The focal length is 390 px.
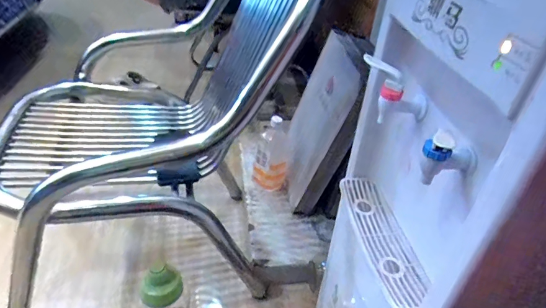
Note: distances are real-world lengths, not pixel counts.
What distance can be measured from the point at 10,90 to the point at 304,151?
1.397 meters

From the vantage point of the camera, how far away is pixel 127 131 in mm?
868

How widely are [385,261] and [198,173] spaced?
39.7 cm

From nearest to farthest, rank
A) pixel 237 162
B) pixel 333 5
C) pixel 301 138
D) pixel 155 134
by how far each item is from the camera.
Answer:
pixel 155 134 → pixel 333 5 → pixel 301 138 → pixel 237 162

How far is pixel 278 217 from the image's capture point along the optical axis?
3.542 ft

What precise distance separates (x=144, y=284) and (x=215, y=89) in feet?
1.905

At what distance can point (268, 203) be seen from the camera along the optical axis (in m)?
1.117

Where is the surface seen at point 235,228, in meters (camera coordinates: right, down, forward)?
(-0.112, 0.222, 1.169)

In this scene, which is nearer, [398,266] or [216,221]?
[398,266]

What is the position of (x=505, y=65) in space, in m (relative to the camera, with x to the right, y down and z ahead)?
(0.167, -0.063, 0.280)

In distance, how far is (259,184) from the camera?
116.4 cm

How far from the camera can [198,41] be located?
5.732 ft

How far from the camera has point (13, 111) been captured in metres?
0.771

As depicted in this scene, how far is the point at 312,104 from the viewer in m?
1.057

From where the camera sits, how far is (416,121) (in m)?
0.491

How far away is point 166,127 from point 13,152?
0.294 meters

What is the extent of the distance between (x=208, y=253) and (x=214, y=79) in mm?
481

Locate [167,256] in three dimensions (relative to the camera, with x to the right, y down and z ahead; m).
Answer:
(-0.292, 0.283, 1.077)

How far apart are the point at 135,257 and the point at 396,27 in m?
0.929

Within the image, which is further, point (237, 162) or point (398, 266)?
point (237, 162)

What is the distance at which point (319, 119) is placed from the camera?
41.64 inches

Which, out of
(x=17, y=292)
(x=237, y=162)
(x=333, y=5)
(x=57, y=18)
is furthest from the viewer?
(x=57, y=18)
